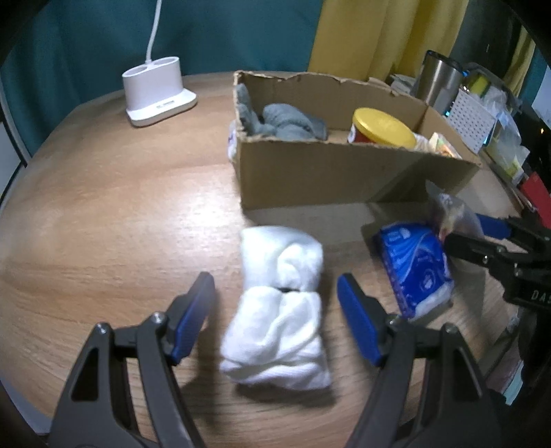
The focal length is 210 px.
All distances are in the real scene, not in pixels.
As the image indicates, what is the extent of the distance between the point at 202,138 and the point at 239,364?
215mm

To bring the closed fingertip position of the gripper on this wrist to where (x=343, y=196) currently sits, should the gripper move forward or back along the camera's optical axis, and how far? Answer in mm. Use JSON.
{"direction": "forward", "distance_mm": 31}

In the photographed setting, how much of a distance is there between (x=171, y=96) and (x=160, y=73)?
0.151 ft

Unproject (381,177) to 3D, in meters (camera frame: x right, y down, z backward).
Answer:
(0.080, -0.034, -0.142)

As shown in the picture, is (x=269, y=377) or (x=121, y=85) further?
(x=121, y=85)

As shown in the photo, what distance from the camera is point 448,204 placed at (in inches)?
4.88

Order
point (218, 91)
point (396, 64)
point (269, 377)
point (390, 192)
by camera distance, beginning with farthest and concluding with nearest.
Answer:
point (396, 64)
point (218, 91)
point (390, 192)
point (269, 377)

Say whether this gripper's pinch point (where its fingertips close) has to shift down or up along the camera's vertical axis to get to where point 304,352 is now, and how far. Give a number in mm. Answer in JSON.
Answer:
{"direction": "down", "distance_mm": 24}

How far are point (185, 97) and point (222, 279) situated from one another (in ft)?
0.89

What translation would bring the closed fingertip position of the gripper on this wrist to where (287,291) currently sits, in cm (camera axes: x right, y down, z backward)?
(0.6, 0.0, 2.8)

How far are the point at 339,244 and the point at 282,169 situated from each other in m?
0.07

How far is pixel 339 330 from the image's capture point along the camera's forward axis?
0.12 metres

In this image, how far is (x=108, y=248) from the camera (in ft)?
0.42

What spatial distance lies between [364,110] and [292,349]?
0.582ft

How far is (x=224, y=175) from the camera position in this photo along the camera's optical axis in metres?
0.18

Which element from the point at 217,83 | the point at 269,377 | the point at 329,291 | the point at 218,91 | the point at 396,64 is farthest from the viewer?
the point at 396,64

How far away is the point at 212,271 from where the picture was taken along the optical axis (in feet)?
0.43

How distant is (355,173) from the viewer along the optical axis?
13.4 centimetres

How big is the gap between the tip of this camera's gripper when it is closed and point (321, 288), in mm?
32

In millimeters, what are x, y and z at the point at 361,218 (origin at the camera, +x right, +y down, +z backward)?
(72, -4, -166)

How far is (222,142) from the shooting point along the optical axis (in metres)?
0.21

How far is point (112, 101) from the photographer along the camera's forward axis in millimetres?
288

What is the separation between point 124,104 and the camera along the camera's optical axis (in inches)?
10.76

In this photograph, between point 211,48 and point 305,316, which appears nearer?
point 305,316

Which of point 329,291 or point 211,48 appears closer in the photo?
point 329,291

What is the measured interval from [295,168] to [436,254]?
0.419ft

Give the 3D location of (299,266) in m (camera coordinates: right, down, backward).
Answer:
(0.013, 0.022, -0.106)
